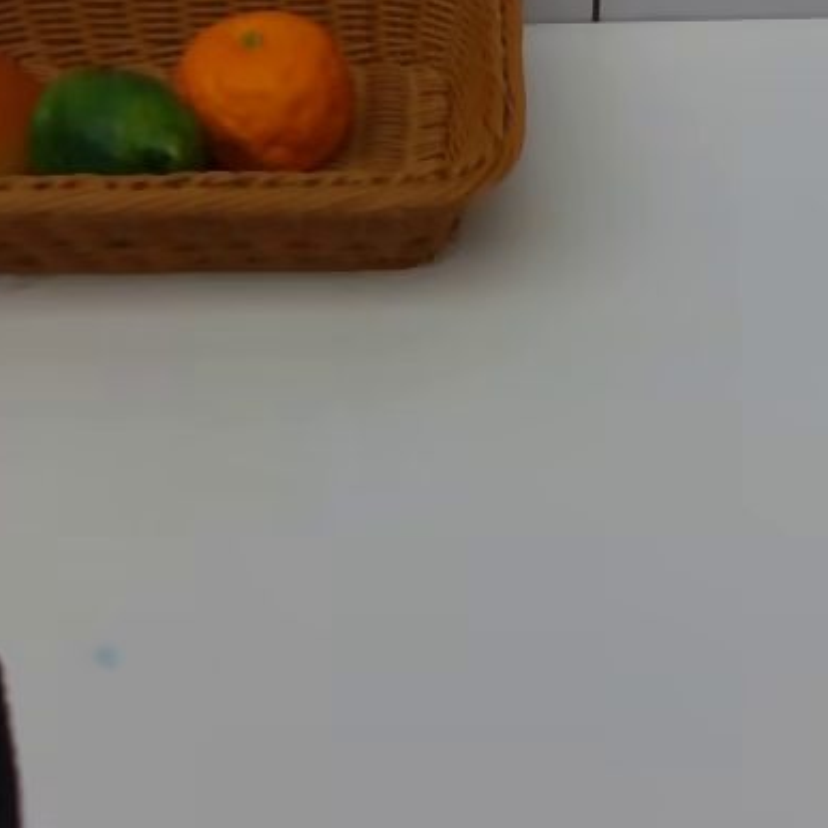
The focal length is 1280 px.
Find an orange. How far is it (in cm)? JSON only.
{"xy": [266, 88], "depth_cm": 54.7}
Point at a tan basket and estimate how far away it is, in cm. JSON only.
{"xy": [418, 3], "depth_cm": 63.5}
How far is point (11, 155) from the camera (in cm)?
54.3
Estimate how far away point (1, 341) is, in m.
0.533
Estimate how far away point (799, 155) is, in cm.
60.3
